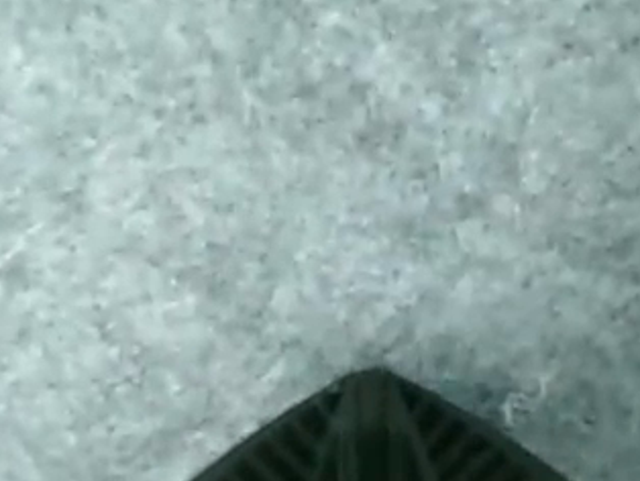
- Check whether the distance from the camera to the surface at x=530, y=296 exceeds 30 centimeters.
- no
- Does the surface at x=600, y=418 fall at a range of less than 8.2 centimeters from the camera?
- no
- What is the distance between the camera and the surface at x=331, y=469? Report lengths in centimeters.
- 11.2 centimeters
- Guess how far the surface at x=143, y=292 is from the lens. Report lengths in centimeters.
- 14.3 centimeters
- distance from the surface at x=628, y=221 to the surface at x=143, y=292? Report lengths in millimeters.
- 74 millimeters
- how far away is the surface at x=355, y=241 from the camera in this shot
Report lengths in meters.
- 0.139 meters
